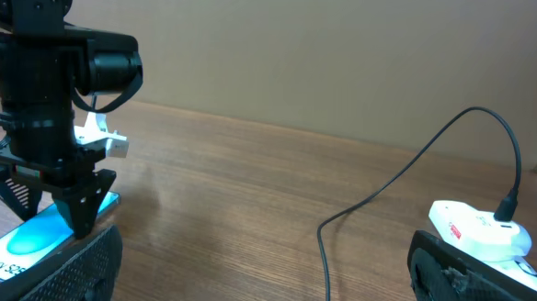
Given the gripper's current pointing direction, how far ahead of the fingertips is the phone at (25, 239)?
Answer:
Roughly 6 inches.
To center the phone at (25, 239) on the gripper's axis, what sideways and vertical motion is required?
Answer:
10 inches left and 6 inches down.
